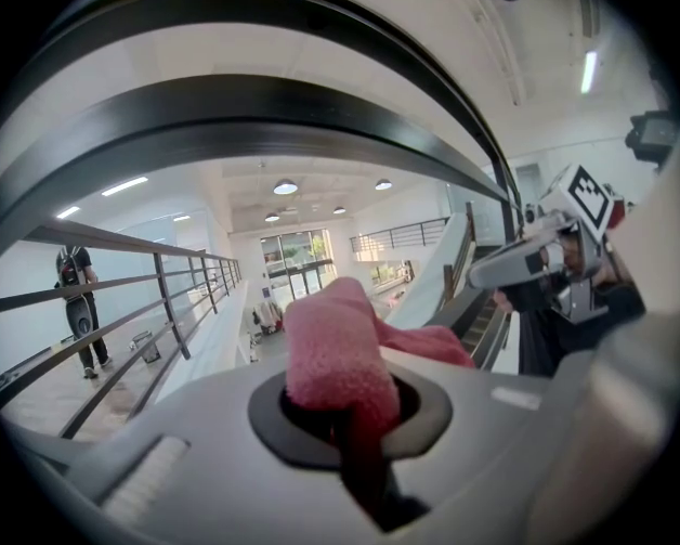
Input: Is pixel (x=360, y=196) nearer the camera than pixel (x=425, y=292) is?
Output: nope
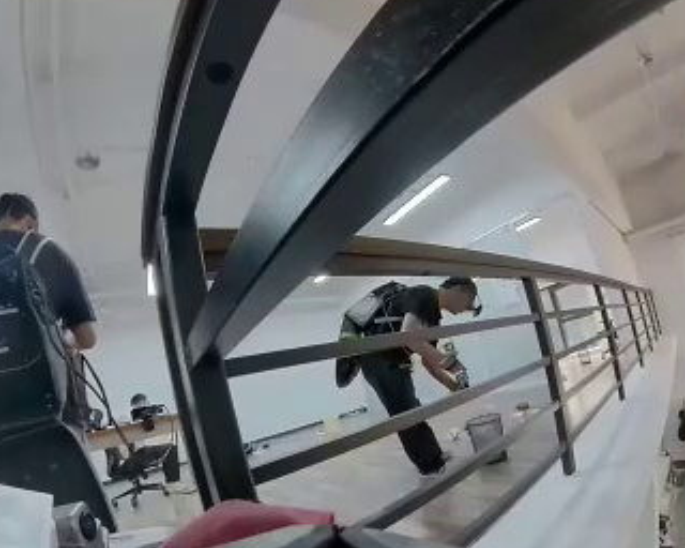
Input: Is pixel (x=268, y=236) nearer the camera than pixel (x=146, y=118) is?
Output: yep
